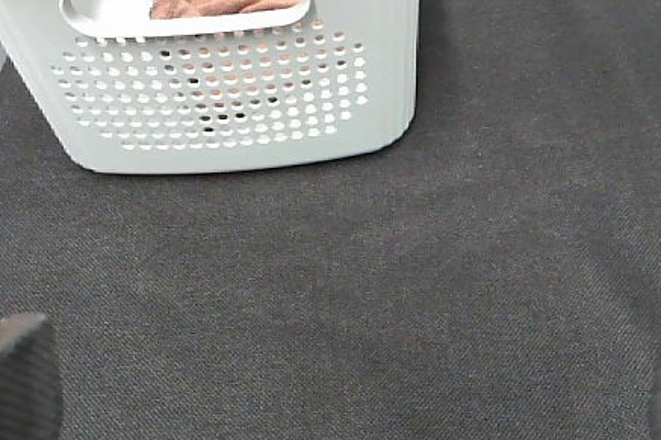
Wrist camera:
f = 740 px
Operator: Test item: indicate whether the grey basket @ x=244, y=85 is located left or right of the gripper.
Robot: left
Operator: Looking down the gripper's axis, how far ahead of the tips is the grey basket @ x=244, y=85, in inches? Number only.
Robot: 12.1
